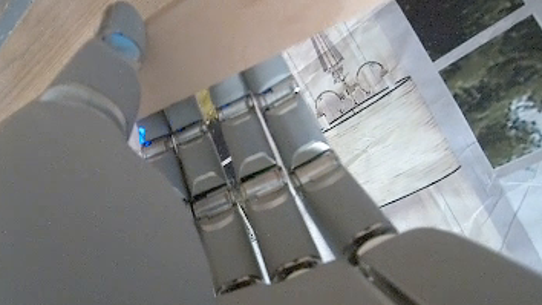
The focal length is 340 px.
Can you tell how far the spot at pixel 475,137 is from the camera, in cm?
43.6 cm
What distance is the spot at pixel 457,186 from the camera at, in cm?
44.3 cm
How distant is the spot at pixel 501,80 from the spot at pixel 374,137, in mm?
117 mm
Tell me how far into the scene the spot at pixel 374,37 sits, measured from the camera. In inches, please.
17.6 in
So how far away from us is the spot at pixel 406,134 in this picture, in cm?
44.7 cm
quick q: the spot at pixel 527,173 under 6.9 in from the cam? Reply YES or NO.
NO
